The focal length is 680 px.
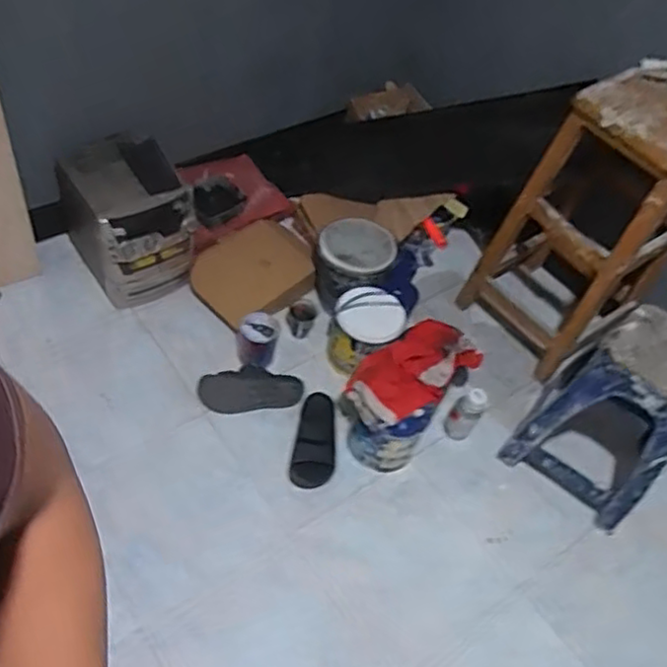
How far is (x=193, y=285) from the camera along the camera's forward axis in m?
2.014

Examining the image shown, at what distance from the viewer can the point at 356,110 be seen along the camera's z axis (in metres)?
2.649

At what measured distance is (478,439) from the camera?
1.896m

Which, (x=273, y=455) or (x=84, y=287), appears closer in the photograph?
(x=273, y=455)

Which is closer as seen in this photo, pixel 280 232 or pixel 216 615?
pixel 216 615

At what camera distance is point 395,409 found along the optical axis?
5.576ft

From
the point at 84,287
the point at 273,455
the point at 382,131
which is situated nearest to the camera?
the point at 273,455

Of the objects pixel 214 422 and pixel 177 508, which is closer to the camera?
pixel 177 508

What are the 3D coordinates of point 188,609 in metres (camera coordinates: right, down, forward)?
(-0.331, 0.628, 1.507)

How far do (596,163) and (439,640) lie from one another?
131.7 centimetres

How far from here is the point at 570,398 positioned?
1.662 m

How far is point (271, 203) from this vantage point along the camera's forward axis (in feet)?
7.443

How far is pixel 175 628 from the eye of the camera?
1.477m

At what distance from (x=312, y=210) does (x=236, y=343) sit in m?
0.615

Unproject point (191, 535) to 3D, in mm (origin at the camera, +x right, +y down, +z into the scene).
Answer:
(-348, 493, 1619)

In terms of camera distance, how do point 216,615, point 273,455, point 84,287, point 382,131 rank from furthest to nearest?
point 382,131, point 84,287, point 273,455, point 216,615

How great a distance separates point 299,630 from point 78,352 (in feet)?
3.132

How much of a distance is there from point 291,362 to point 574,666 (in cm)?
102.9

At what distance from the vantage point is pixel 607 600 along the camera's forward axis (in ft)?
5.602

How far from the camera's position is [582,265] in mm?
1841

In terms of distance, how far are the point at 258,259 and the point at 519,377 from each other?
0.850m

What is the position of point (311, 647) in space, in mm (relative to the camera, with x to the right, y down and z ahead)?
(-53, 707, 1517)

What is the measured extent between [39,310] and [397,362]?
1.049 m
